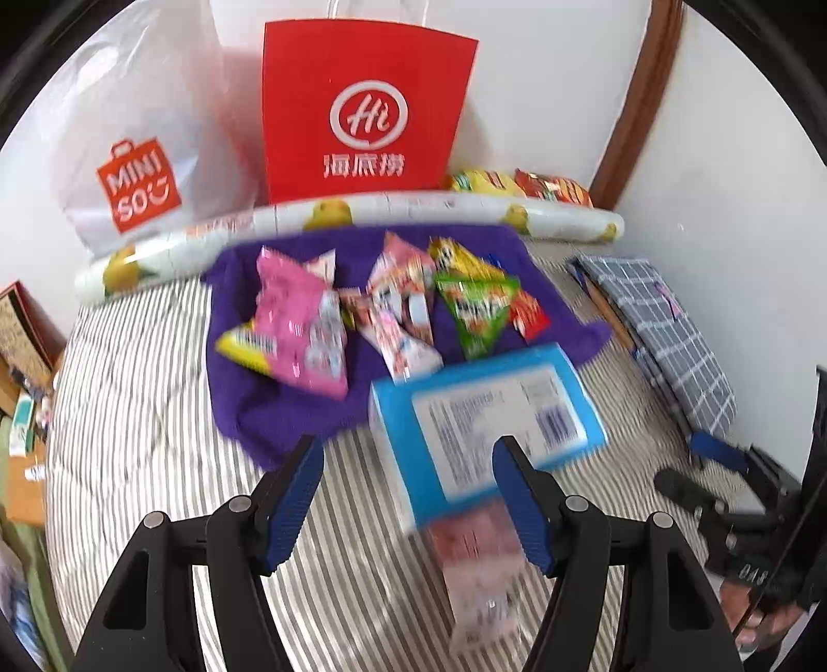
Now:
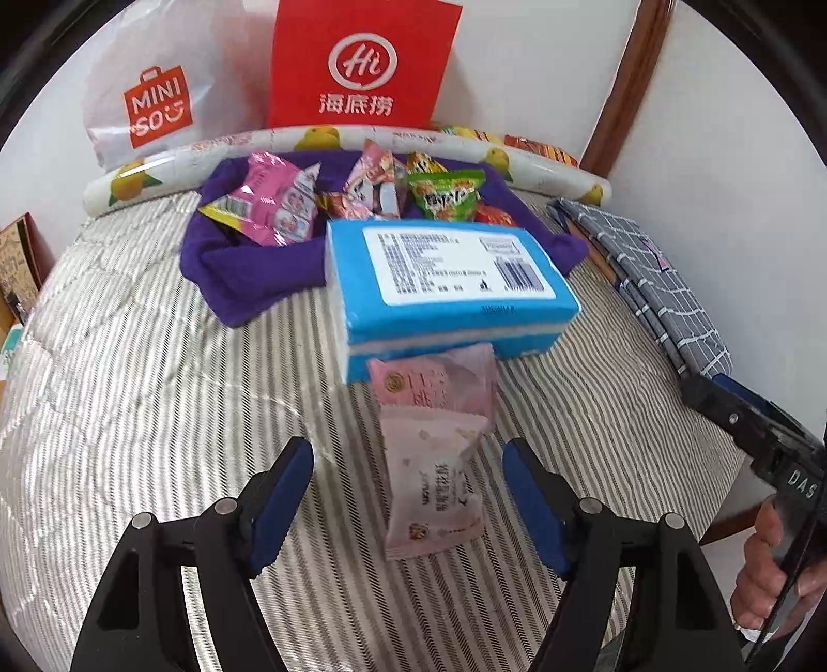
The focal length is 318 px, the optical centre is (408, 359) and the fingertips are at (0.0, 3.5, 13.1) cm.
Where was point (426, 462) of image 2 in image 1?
[480, 601]
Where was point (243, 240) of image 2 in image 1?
[277, 388]
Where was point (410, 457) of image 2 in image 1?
[468, 599]
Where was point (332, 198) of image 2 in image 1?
[358, 311]
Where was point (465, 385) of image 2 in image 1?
[507, 528]
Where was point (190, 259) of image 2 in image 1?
[228, 421]
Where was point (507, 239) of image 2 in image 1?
[545, 375]
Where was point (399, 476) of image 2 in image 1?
[460, 612]
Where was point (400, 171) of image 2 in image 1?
[428, 275]
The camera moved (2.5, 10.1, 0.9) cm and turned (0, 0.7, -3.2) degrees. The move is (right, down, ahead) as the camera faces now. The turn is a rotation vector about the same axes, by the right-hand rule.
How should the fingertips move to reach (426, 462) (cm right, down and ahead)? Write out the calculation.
Same point in image 1: (480, 601)
Lens distortion: too large to triangulate
Depth: about 13.8 cm
Right of the camera = (x - centre x) * depth / focal length = (426 - 408) * 13.8 / 318 = 0.8 cm
Down from the camera = (y - centre y) * depth / focal length = (462 - 359) * 13.8 / 318 = 4.5 cm
From the fingertips = (right, down, depth) - fingertips = (0.8, 4.5, 13.8) - (0.0, 3.5, 13.1) = (0.8, 1.0, 0.7) cm
If I closed now, would that point be between the fingertips? maybe
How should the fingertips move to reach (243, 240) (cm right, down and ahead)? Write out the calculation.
Same point in image 1: (277, 388)
Lens distortion: too large to triangulate
Depth: about 21.0 cm
Right of the camera: about -12.8 cm
Down from the camera: about -9.2 cm
From the fingertips = (right, down, depth) - fingertips = (-12.8, -9.2, 21.0) - (0.0, 3.5, 13.1) = (-12.8, -12.7, 7.9) cm
If I closed now, would that point be between the fingertips? no
